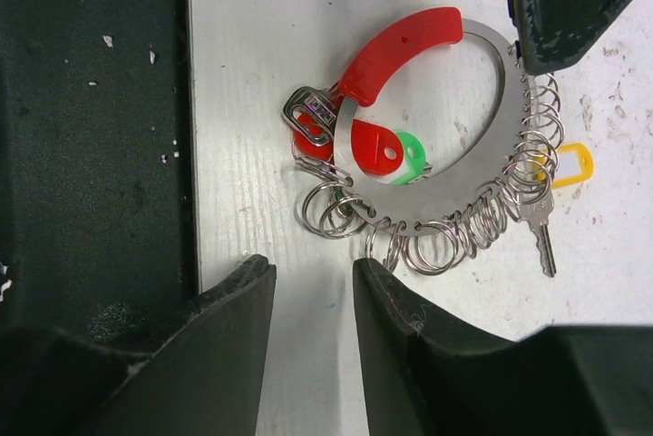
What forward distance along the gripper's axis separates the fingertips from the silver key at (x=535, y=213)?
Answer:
Around 5.4 centimeters
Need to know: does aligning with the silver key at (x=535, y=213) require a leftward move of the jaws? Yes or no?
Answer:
No
